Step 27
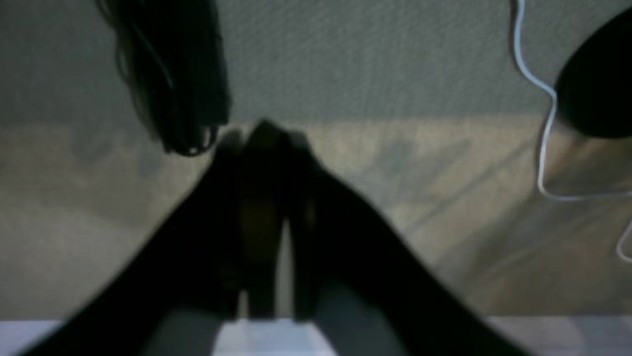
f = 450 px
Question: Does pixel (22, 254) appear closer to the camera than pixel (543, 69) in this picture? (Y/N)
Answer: N

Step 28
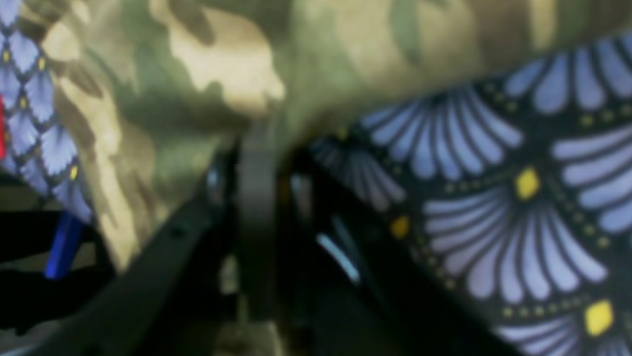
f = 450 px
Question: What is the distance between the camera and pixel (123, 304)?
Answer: ~6.4 cm

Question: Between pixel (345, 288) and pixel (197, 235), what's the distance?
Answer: ~2.9 cm

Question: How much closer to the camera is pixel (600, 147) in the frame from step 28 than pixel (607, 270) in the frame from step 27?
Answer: 105.0 cm

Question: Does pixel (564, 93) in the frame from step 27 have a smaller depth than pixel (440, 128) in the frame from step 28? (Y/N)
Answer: N

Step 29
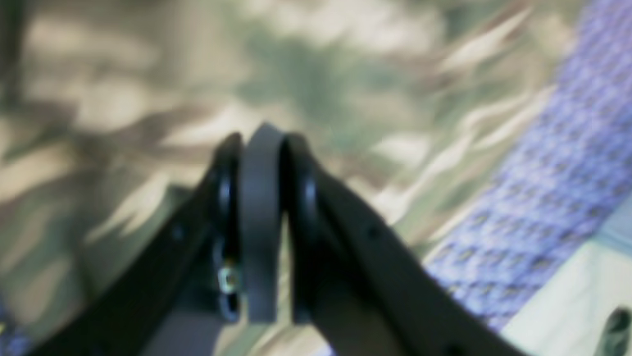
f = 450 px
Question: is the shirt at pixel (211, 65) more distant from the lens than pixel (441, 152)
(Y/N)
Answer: N

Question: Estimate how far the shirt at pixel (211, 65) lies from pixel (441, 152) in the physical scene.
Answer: ~15.1 cm

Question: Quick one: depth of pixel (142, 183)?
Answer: ~16.2 cm

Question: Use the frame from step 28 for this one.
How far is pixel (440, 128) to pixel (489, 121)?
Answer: ~0.9 cm

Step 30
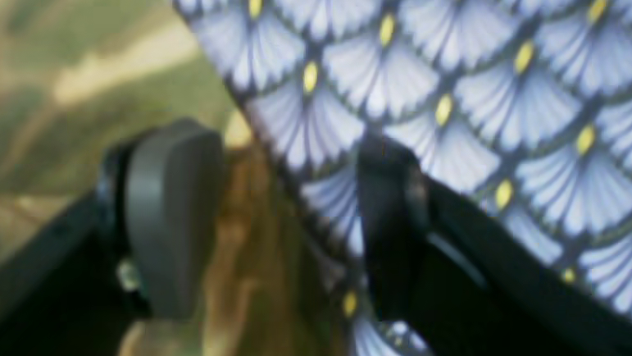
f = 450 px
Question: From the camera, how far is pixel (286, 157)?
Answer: ~12.3 cm

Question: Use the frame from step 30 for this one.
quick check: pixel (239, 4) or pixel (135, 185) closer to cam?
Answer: pixel (135, 185)

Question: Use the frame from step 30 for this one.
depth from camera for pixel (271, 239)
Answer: ~12.0 cm

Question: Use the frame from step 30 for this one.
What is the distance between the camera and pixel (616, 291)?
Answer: ~12.7 cm

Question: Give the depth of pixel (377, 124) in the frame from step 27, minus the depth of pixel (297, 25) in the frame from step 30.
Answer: 60.8 cm

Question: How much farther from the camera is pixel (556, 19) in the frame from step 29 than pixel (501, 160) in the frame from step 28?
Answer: 19.2 cm

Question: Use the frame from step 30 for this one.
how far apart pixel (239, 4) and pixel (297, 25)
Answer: ~1.7 cm

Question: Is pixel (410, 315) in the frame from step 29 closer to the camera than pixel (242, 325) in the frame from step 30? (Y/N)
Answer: Y

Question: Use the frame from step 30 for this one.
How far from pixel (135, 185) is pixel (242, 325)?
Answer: ~5.5 cm

